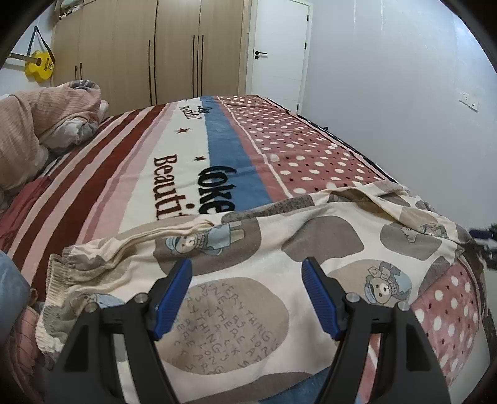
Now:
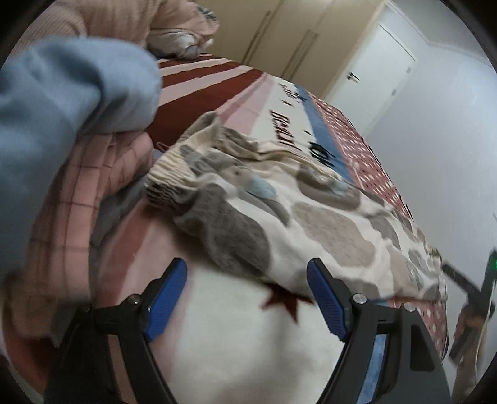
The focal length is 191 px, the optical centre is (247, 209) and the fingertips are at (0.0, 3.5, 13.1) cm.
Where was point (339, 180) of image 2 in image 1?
[216, 226]
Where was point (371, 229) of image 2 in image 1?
[288, 269]
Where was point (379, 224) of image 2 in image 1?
[305, 244]
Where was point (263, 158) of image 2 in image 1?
[116, 262]
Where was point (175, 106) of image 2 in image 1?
[61, 226]
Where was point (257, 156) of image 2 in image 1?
[108, 265]
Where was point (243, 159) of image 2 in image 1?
[98, 276]
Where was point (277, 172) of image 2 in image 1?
[135, 269]
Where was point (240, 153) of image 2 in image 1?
[93, 275]
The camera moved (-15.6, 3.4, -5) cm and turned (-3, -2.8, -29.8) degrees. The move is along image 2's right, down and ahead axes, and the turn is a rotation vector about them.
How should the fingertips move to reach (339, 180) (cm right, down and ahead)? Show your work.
Same point in image 1: (216, 226)
Lens distortion: too large to triangulate
Depth by eye ≈ 24.6 cm
Right of the camera ≈ 13.1 cm
Down from the camera ≈ -4.2 cm
From the fingertips = (right, down, depth) - fingertips = (13.1, -4.2, 24.6) - (0.0, 3.5, 13.1) = (13.1, -7.7, 11.5) cm
Would the fingertips close on that exact spot? no
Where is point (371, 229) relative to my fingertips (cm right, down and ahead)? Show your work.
Same point in image 1: (288, 269)
Lens distortion: too large to triangulate
Depth by eye ≈ 22.9 cm
Right of the camera ≈ 17.7 cm
Down from the camera ≈ 2.9 cm
From the fingertips = (right, down, depth) - fingertips = (17.7, 2.9, 22.9) - (0.0, 3.5, 13.1) = (17.7, -0.6, 9.8) cm
Would the fingertips close on that exact spot? no
